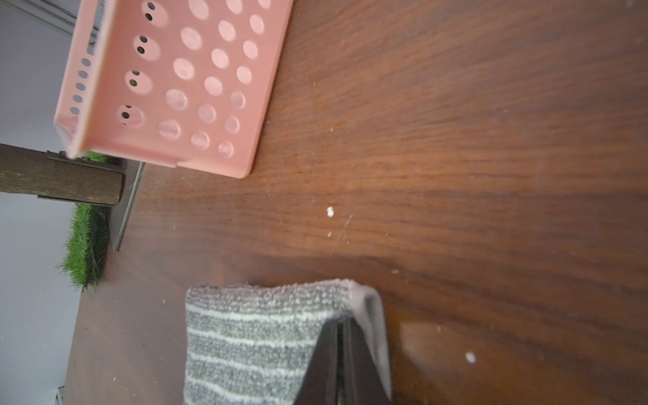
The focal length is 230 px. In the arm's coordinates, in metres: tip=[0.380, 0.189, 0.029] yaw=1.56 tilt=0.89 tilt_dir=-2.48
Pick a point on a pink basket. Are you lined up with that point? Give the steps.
Pink basket: pixel (175, 87)
Spot straight below the gripper: (350, 324)
Error right in the picture ≈ -0.067 m
Error up in the picture ≈ 0.109 m
Picture right, in the arm's axes = (cos(yaw), sin(yaw)) = (cos(1.56), sin(1.56)) = (0.011, 1.000)
Picture up, in the arm's axes = (-sin(yaw), cos(yaw)) = (-1.000, 0.011)
Move = error right × picture right + error up × picture up = -0.067 × (0.011, 1.000) + 0.109 × (-1.000, 0.011) = (-0.110, -0.066) m
Target = tip + move = (0.380, 0.189) + (-0.110, -0.066) = (0.270, 0.123) m
Distance to move = √((-0.110)² + (-0.066)²) = 0.128 m
Lined up (within 0.02 m)? 0.128 ≥ 0.02, so no
